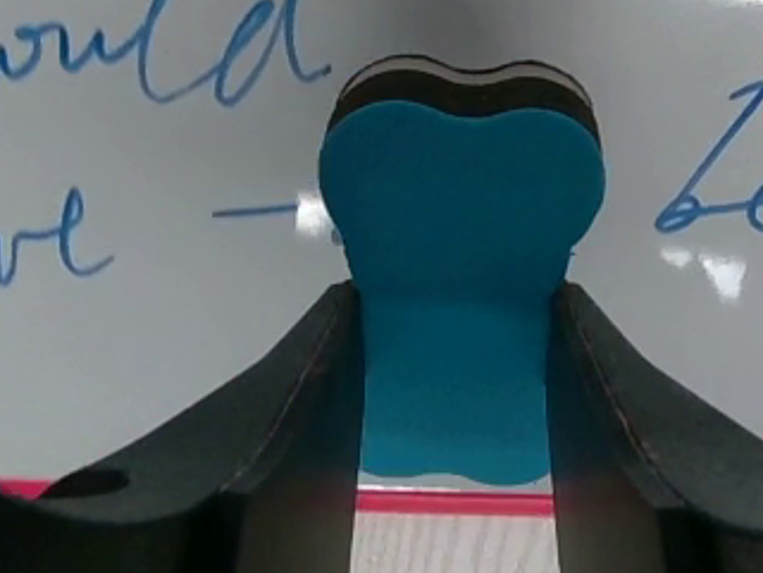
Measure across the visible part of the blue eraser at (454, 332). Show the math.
Actual size ≈ 6.7 cm
Edges: (449, 474), (466, 71)
Size in the image = √((466 - 449)² + (474 - 71)²) = 403 px
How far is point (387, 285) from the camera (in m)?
0.140
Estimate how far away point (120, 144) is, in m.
0.199
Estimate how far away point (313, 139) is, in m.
0.197
